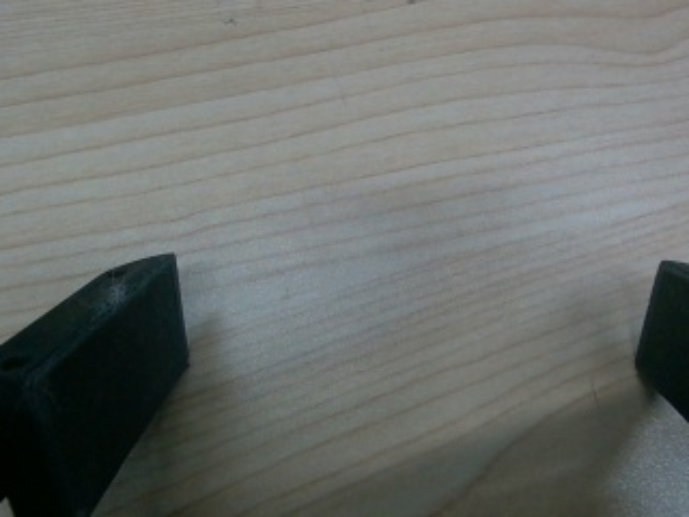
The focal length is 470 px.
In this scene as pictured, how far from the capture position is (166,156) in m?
0.129

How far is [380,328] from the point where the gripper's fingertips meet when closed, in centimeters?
1.3

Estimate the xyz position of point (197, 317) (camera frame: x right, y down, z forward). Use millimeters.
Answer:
(-34, 14, 109)

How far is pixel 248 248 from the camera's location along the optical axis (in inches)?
4.56

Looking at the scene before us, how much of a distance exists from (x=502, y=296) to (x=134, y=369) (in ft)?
0.255

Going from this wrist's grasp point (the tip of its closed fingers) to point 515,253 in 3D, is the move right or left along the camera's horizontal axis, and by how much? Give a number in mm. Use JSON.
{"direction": "right", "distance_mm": 26}

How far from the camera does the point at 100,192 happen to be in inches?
4.89

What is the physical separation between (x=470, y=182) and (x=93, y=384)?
0.095 metres

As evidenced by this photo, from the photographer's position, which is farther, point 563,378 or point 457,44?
point 457,44

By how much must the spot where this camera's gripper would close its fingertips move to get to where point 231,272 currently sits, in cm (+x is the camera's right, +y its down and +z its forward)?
(-4.2, -0.4, 0.1)

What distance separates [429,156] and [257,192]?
4.7 cm

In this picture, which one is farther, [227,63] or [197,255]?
[227,63]

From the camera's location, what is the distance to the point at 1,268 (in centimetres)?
11.6

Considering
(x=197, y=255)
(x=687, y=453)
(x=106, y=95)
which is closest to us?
(x=687, y=453)

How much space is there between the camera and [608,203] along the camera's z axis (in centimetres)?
11.7

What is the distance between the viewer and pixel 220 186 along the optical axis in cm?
12.4

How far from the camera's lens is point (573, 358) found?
0.329 feet

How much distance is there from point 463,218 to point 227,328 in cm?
6.3

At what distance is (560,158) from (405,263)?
0.053 meters

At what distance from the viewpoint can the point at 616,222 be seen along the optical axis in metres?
0.114

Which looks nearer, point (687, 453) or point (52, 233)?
point (687, 453)

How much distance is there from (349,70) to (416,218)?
0.054 m

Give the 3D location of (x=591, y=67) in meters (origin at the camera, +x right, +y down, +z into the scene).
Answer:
(0.075, -0.058, 0.137)

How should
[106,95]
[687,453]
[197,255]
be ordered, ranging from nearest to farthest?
[687,453]
[197,255]
[106,95]

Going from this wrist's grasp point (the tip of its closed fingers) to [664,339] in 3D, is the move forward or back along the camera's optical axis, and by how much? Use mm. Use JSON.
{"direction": "back", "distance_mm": 38}

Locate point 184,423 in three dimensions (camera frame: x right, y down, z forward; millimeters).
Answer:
(-33, 34, 99)

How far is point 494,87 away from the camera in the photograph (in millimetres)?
135
